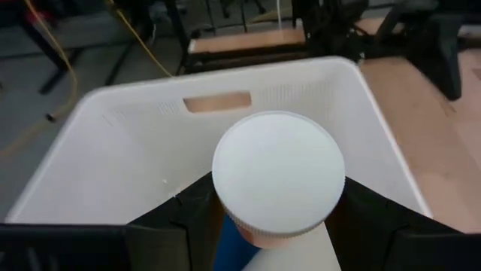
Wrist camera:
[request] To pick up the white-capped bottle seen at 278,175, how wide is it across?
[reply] Looks like 4.3 centimeters.
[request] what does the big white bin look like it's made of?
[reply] plastic, by the look of it
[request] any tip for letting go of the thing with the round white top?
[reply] lower it into the bin before opening the jaws
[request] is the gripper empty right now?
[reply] no, it's holding something
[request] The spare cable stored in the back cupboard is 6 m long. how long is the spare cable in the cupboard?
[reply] 6 m
